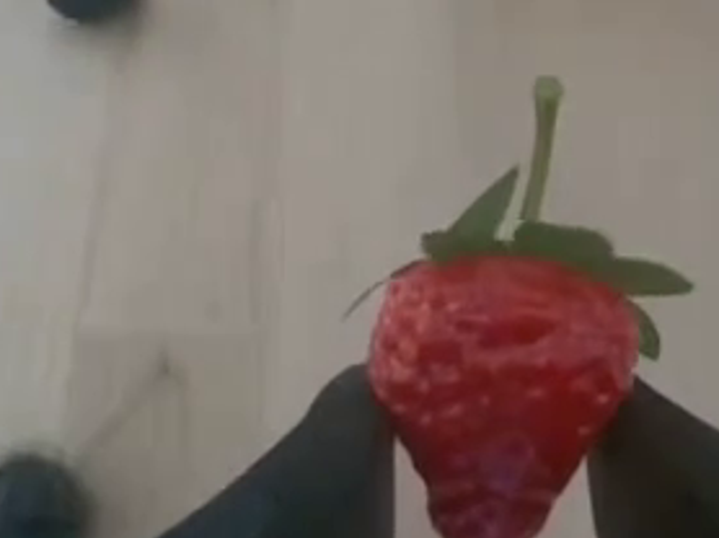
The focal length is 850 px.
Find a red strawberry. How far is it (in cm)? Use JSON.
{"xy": [510, 334], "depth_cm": 8.6}
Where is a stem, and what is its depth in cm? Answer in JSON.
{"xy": [547, 89], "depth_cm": 21.3}
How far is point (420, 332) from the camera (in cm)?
8.9
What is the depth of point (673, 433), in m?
0.085
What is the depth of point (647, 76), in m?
0.214
